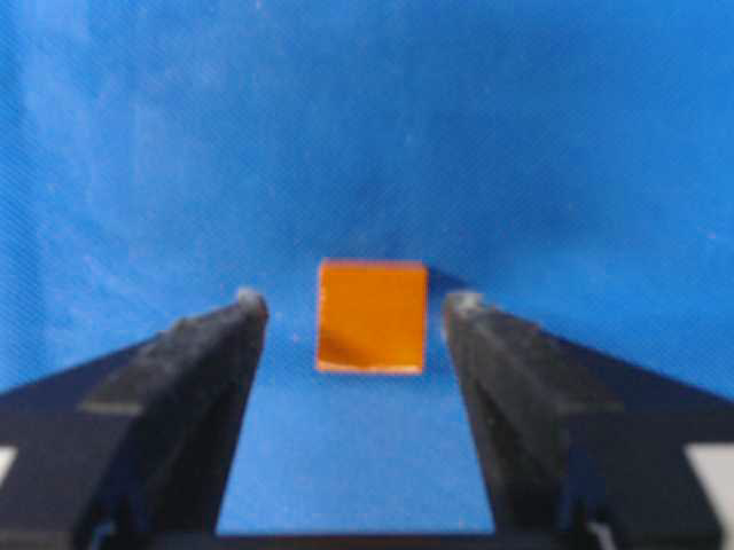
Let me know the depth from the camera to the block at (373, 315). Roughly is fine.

Estimated at 18 cm.

